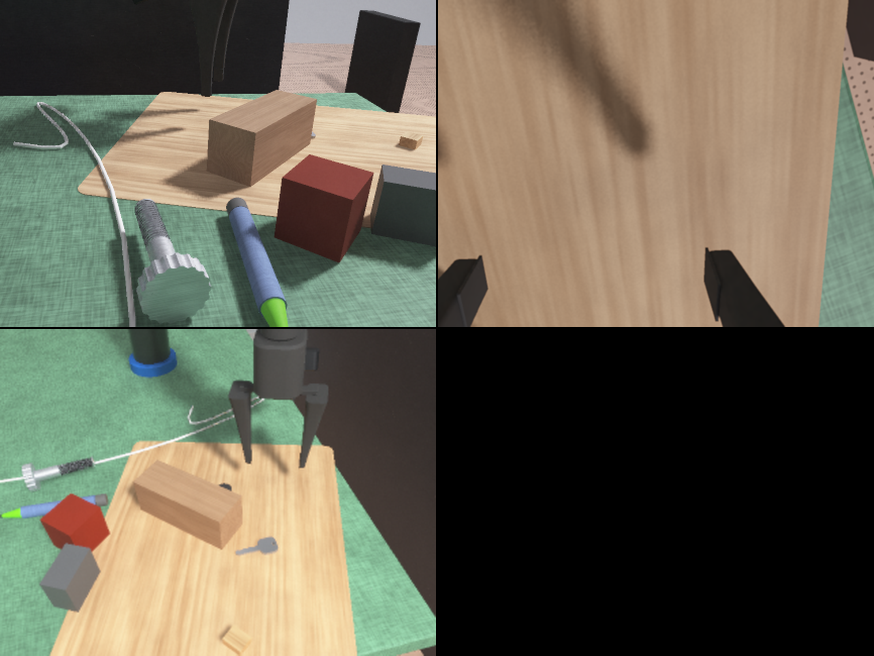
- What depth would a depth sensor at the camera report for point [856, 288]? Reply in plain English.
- About 0.167 m.
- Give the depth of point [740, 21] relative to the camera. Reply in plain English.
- 0.124 m, roughly.
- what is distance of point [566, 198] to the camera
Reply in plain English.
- It's about 0.141 m away.
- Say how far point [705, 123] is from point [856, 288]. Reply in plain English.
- Roughly 0.096 m in a straight line.
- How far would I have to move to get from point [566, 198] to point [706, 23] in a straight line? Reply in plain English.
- ~0.074 m
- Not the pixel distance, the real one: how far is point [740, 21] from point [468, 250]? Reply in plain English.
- Somewhere around 0.123 m.
